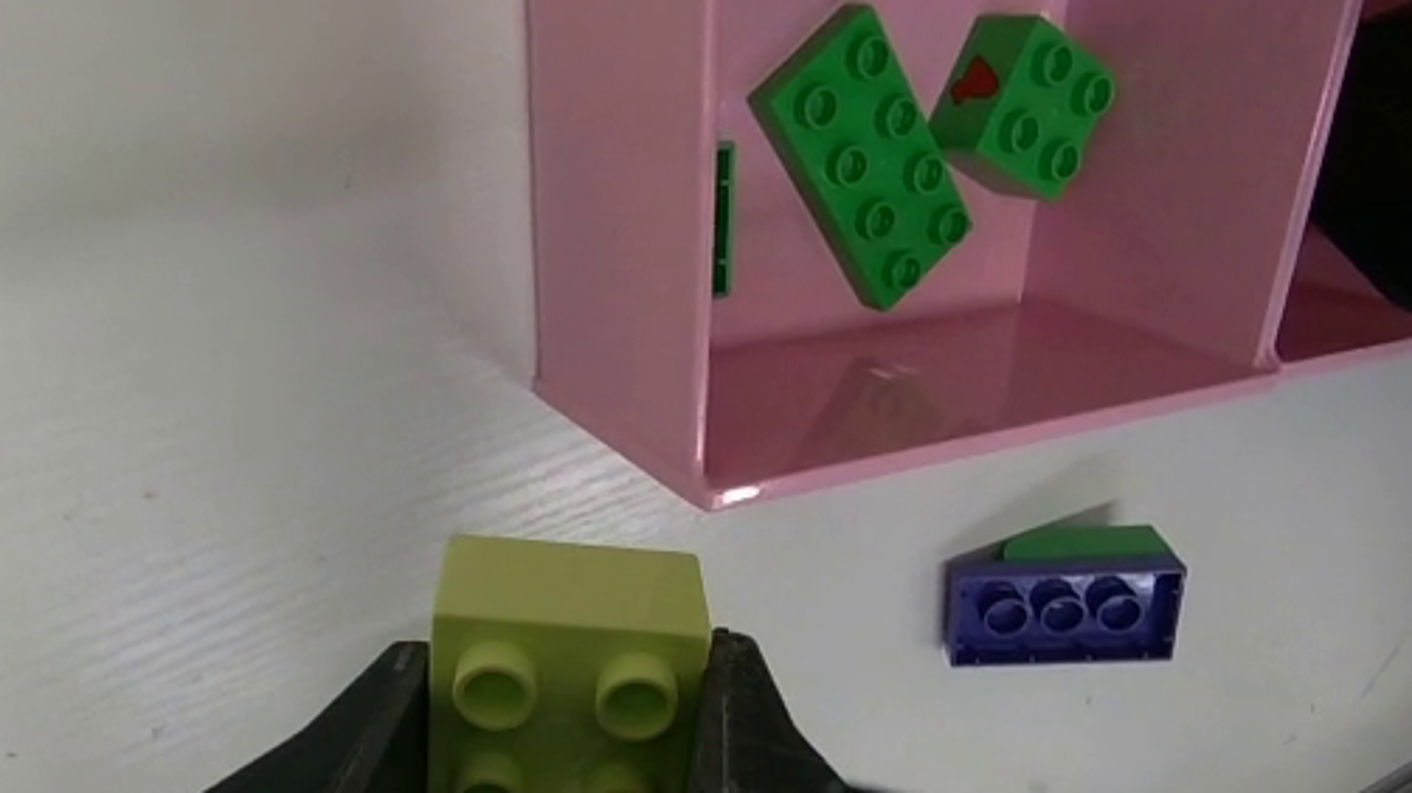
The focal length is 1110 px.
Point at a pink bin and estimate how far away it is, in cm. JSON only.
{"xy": [1149, 293], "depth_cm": 26.4}
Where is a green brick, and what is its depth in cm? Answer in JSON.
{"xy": [836, 111], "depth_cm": 24.1}
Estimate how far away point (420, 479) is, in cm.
24.8
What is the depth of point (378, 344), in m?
0.233
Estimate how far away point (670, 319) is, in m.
0.189
